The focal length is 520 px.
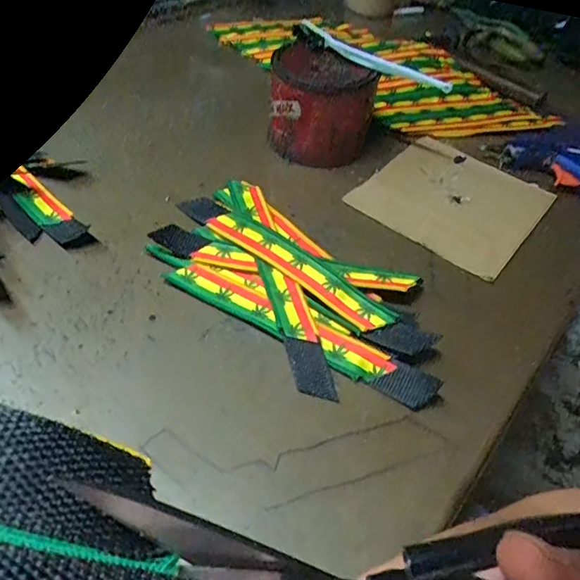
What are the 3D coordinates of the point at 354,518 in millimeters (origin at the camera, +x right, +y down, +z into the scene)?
(38, 135, 304)

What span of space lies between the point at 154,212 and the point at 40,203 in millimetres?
96

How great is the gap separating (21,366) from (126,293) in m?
0.089

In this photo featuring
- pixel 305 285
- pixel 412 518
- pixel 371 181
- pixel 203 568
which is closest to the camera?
pixel 203 568

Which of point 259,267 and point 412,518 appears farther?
point 259,267

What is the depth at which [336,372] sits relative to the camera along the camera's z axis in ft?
1.193

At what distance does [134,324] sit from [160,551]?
0.894 ft

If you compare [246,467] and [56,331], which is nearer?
[246,467]

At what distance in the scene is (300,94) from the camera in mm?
485

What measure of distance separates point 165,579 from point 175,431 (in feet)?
0.699

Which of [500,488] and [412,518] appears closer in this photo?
[412,518]

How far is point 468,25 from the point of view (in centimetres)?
76.2

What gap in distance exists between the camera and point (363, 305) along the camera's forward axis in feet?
1.273

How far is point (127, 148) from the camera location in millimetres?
534

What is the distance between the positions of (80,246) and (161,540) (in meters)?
0.351

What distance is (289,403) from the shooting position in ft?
1.146

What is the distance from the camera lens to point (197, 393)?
1.146 ft

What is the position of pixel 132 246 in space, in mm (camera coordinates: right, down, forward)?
(-132, -37, 434)

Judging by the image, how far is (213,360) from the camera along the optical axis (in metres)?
0.368

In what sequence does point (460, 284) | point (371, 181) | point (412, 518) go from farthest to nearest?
point (371, 181) → point (460, 284) → point (412, 518)

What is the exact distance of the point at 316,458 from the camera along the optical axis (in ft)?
1.062

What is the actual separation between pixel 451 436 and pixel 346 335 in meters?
0.099

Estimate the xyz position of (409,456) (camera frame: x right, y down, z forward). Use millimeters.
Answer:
(76, 106, 328)
